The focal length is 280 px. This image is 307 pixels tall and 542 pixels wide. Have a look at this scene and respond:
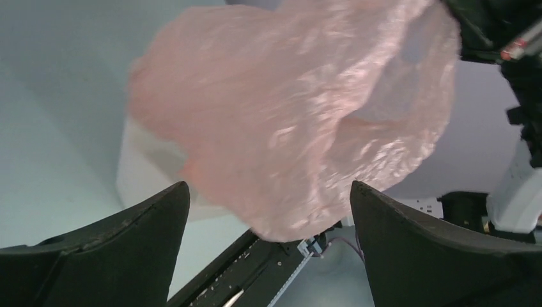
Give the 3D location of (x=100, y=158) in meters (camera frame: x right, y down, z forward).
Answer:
(-0.315, 0.008, 0.500)

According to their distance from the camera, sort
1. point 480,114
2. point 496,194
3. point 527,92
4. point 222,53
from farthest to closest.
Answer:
1. point 480,114
2. point 496,194
3. point 527,92
4. point 222,53

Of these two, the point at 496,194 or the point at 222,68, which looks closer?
the point at 222,68

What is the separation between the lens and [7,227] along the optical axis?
1.300 ft

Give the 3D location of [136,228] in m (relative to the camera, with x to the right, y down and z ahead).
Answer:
(-0.045, 0.025, 0.091)

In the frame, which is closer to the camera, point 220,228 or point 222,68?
point 222,68

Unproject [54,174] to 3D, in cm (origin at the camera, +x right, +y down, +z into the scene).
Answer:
(-36.2, 3.3, 45.0)

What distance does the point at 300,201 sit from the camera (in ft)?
0.734

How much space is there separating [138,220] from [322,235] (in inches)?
27.57

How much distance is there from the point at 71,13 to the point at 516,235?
3.096 feet

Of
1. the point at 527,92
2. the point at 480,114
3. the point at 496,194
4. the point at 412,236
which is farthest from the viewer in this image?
the point at 480,114

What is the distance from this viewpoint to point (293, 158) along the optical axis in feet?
0.711

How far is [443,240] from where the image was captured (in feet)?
0.234

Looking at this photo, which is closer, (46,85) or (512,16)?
(512,16)

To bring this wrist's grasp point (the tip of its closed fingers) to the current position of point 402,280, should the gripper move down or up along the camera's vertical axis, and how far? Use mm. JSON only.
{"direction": "down", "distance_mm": 24}

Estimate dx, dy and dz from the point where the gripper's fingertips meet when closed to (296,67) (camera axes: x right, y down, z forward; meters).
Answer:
(0.020, -0.085, 0.061)

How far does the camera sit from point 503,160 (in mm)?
636

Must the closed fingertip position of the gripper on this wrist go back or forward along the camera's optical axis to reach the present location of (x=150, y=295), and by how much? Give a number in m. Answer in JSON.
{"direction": "back", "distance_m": 0.048}

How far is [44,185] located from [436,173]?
874mm

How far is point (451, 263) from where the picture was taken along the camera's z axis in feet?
0.214

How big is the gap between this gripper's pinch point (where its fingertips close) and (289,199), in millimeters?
79

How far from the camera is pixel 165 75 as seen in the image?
22.7 centimetres

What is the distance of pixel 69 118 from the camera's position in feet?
1.622

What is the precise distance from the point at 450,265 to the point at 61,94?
0.626 metres

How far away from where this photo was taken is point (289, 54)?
0.212 m

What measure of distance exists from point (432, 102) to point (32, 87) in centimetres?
61.6
